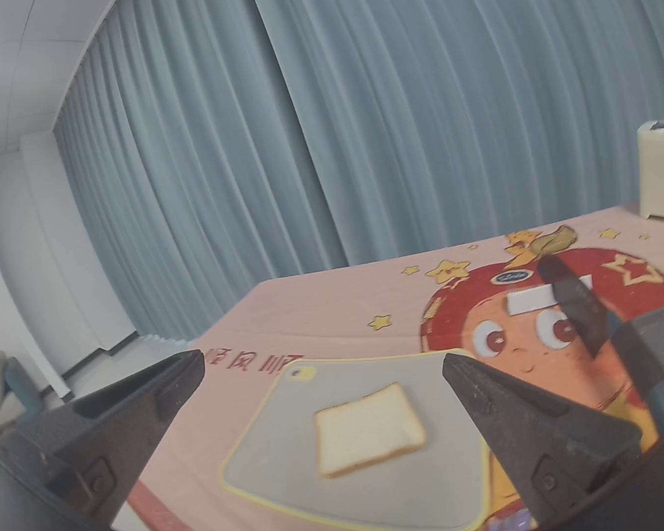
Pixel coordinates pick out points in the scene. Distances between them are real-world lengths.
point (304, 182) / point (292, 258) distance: 40 cm.
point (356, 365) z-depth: 33 cm.
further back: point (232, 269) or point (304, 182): Point (232, 269).
